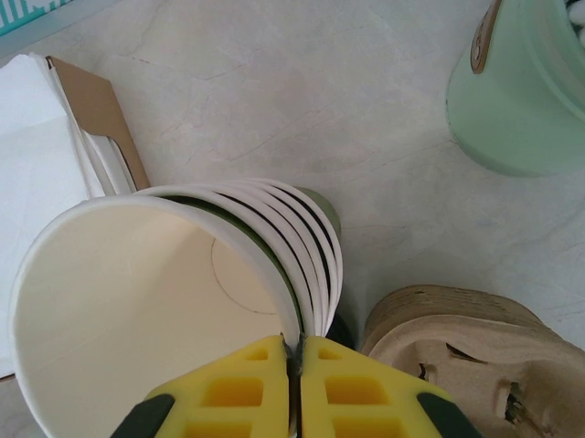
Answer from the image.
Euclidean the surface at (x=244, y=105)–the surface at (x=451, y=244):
18.7 centimetres
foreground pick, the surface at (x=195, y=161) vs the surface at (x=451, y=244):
The surface at (x=451, y=244)
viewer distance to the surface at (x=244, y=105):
28.4 centimetres
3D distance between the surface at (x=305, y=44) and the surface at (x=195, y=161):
12.6 centimetres
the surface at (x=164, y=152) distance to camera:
30.3 centimetres
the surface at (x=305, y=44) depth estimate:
27.0 centimetres
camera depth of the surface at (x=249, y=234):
9.4 centimetres
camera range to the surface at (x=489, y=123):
17.9 centimetres
